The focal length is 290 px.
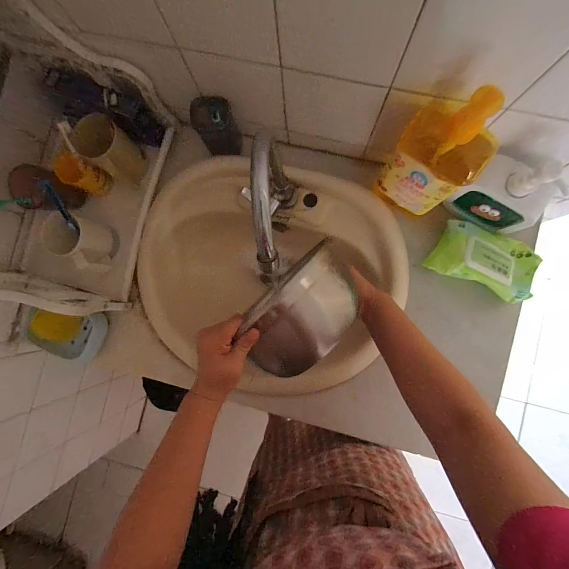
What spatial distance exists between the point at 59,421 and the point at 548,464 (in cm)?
182.1

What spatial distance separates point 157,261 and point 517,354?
1.346 m

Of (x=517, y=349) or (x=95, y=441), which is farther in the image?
(x=517, y=349)

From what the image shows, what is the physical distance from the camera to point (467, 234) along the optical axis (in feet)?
1.634

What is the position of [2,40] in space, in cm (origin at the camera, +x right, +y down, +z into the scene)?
(-42.6, -36.9, 44.1)

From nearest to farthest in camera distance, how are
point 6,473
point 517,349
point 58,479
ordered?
point 6,473 < point 58,479 < point 517,349

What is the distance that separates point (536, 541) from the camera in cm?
20.6

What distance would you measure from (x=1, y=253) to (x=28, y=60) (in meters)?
0.333

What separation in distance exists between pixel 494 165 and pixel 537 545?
1.473 ft

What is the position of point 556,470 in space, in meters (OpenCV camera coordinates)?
(1.131, 0.772, 1.211)

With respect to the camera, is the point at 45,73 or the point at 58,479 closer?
the point at 45,73

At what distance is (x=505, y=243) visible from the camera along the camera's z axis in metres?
0.517

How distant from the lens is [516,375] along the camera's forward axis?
113.6 cm

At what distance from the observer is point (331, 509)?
0.363 meters

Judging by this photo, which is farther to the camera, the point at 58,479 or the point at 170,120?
the point at 58,479

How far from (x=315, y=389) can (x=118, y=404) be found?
0.843 m

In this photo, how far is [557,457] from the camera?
120.0 centimetres

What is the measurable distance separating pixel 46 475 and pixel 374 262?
102.5cm

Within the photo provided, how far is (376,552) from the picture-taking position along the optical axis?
0.227m

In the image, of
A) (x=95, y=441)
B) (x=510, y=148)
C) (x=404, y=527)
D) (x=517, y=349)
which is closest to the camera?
(x=404, y=527)

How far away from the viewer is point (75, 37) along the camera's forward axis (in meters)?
0.426

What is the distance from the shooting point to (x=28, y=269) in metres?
0.586

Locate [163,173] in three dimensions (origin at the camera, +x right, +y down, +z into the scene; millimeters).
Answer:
(-235, -216, 568)
